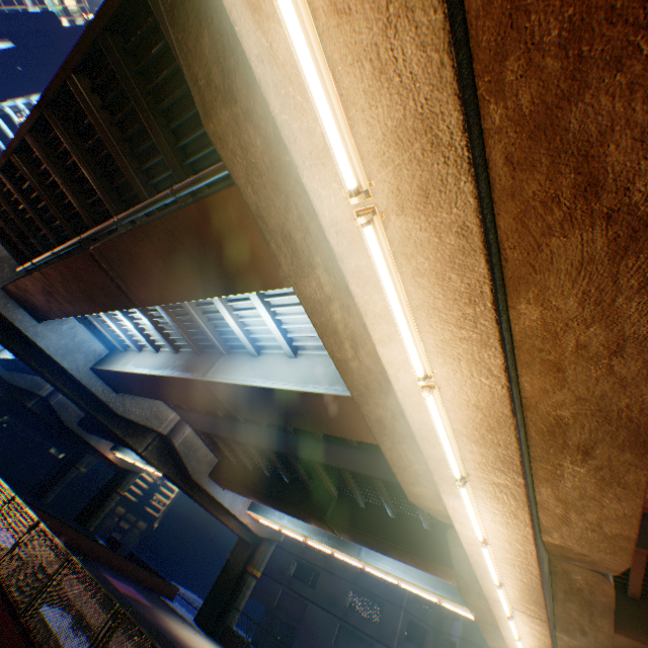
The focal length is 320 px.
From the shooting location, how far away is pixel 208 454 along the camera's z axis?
2367cm

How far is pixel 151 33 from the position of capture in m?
6.24

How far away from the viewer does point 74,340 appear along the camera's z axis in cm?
1739

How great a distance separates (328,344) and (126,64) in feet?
23.3

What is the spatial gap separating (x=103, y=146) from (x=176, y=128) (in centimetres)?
308

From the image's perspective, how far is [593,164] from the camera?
8.67 ft

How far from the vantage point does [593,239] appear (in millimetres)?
2982

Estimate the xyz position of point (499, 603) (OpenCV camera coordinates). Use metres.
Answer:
(4.99, 7.95, 9.20)

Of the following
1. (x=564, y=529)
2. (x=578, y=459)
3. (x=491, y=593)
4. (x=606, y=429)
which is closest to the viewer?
(x=606, y=429)

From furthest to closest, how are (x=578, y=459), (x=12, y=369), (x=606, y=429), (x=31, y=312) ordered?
1. (x=12, y=369)
2. (x=31, y=312)
3. (x=578, y=459)
4. (x=606, y=429)

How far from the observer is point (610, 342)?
11.6ft

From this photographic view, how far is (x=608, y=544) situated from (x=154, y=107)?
12689 mm

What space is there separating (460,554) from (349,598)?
29.2m

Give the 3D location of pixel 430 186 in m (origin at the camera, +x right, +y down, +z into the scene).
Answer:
(0.89, -1.15, 2.71)

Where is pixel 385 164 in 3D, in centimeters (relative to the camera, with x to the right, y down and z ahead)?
(52, -135, 275)

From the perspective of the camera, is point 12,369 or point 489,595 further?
point 12,369

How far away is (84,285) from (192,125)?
717 cm

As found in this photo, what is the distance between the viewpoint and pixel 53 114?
27.6 ft

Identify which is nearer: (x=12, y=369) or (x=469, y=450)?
(x=469, y=450)

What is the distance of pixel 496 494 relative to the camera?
5.43 m

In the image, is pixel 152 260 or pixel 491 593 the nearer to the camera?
pixel 152 260

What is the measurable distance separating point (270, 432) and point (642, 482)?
676 inches

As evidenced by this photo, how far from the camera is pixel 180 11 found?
138 inches
